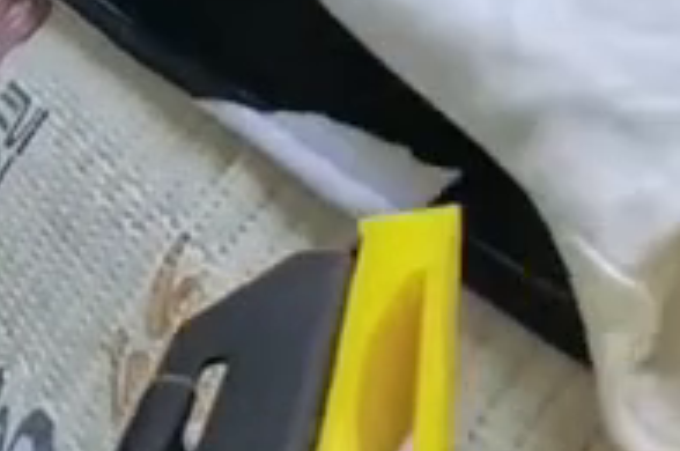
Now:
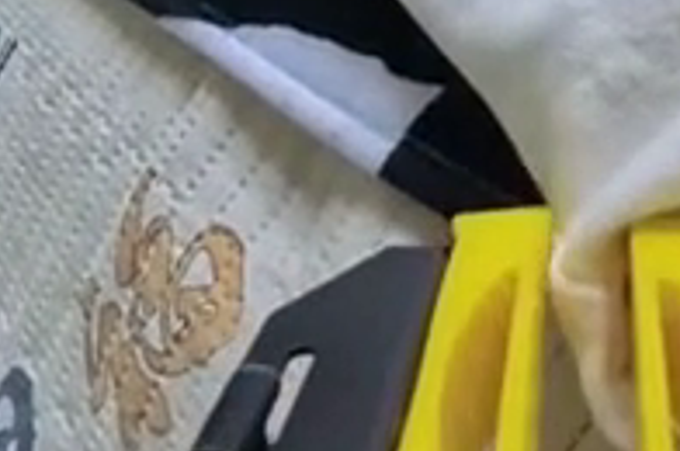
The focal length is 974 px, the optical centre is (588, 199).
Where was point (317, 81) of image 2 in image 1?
[347, 163]
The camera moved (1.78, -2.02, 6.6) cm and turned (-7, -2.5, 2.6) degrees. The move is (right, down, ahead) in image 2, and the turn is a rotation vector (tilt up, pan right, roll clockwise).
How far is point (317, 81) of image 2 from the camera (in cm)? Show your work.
Same point in image 1: (347, 163)
Lens distortion: too large to triangulate
Depth ≈ 42.8 cm
